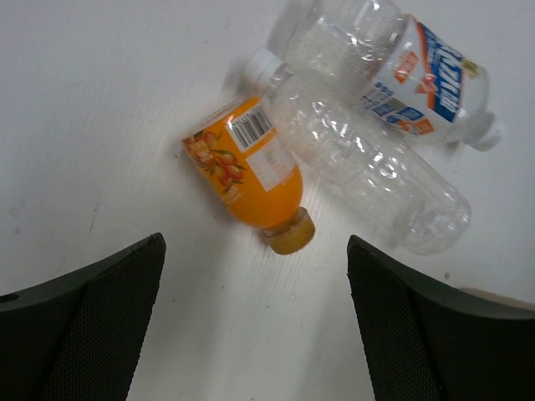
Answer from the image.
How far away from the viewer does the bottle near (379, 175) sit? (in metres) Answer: 0.297 metres.
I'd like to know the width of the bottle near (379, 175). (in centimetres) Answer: 7.0 centimetres.
